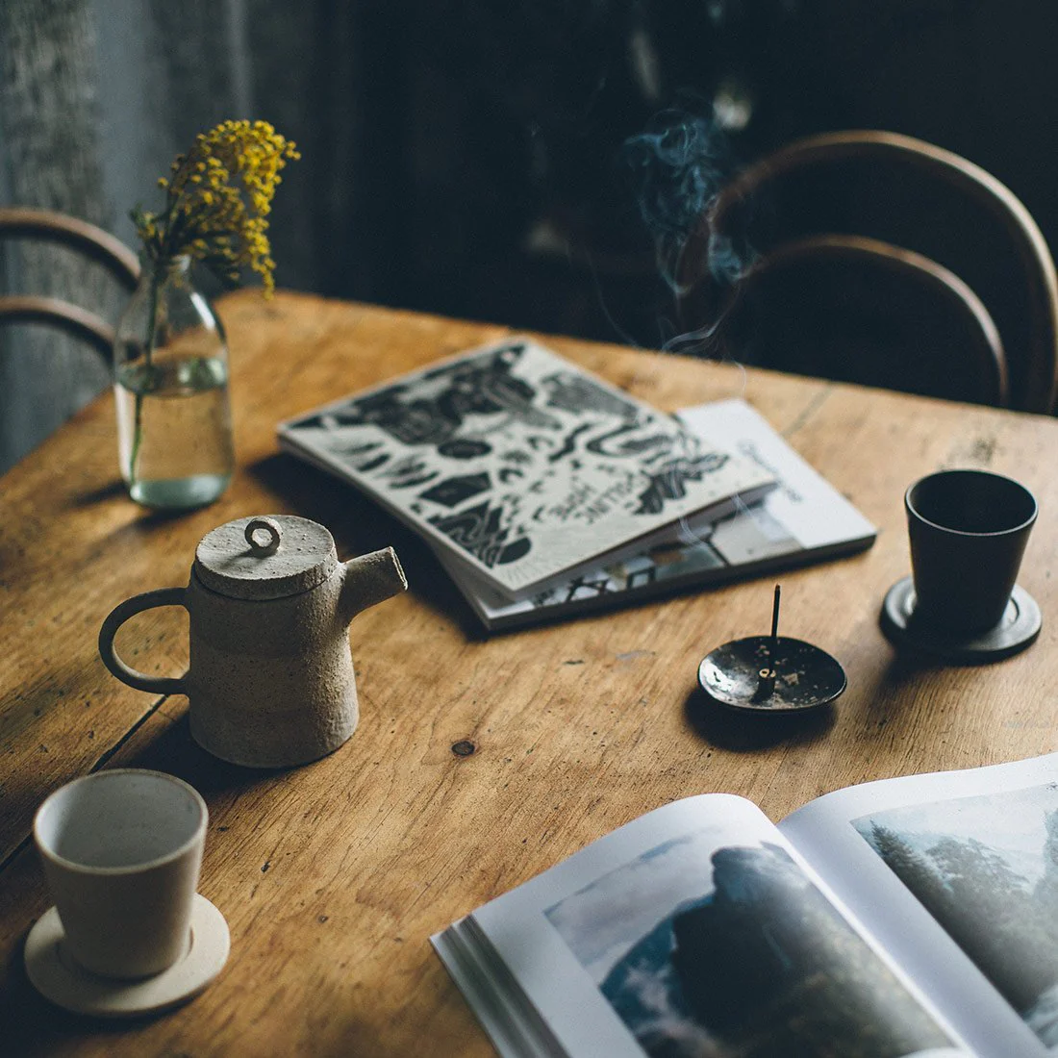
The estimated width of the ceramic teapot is 12.7 cm.
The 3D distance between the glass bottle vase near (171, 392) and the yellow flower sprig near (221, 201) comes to 13.0 cm.
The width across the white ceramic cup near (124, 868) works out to 6.9 cm.
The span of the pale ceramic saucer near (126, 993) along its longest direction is 8.8 cm.
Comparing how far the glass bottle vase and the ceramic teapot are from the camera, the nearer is the ceramic teapot.
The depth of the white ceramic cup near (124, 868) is 77.7 cm.
